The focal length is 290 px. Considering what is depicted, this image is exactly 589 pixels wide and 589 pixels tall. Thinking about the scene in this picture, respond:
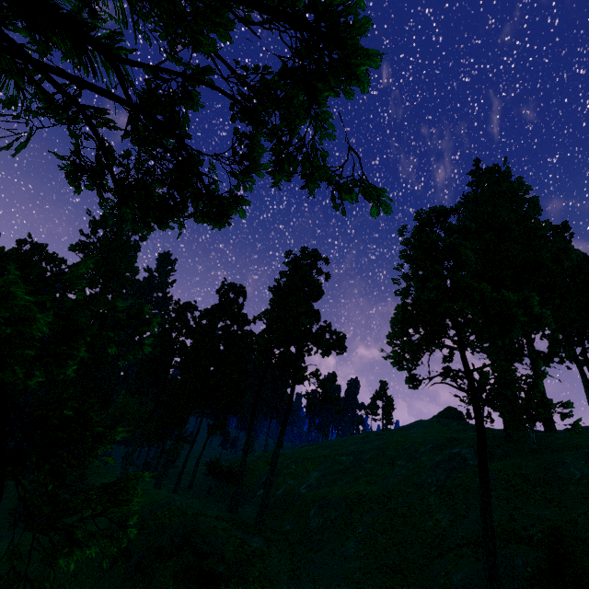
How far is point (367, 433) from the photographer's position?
66.6 meters

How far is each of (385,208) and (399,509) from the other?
34843 mm

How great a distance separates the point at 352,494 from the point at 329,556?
8542mm

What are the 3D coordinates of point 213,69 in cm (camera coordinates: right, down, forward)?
(-132, -364, 477)

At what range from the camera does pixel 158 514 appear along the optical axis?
30000 millimetres

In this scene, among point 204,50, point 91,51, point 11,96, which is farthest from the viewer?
point 91,51

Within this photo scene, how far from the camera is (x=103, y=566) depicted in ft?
12.6

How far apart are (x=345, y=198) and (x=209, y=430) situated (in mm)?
49322

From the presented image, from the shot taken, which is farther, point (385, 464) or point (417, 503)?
point (385, 464)

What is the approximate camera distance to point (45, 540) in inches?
1093

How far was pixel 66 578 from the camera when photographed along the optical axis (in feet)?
80.5

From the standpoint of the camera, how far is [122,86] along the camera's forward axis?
4531mm

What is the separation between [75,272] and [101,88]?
8.26ft

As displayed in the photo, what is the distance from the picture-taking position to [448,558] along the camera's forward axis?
66.3 ft

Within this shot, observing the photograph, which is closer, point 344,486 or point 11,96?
point 11,96

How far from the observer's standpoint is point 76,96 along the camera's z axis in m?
4.69

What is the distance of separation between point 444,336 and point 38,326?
748 inches

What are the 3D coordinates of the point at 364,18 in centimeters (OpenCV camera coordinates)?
(70, -273, 292)

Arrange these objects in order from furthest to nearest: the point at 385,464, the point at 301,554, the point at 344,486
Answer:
the point at 385,464
the point at 344,486
the point at 301,554

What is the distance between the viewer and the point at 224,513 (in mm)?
33875

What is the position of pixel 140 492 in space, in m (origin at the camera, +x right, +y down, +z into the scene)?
(-1.84, 2.37, 3.52)

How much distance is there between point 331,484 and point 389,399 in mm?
33192
